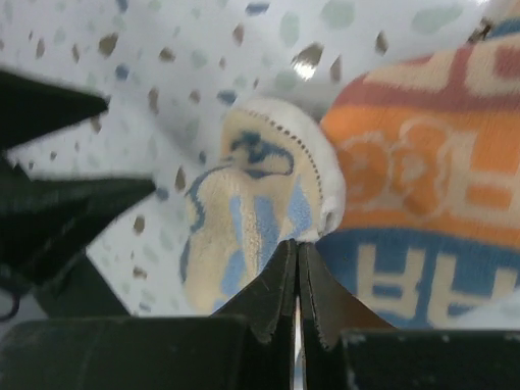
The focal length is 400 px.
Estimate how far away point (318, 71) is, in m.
0.227
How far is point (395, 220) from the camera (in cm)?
19.3
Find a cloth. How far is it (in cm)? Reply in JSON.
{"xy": [480, 149], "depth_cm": 16.9}
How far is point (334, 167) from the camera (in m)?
0.175
